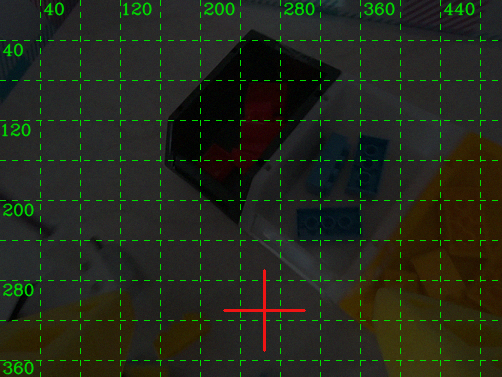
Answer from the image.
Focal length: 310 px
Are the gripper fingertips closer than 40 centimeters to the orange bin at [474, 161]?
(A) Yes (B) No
(A)
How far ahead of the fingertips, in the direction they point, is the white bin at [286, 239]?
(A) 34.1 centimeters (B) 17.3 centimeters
(B)
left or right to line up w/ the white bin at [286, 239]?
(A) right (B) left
(A)
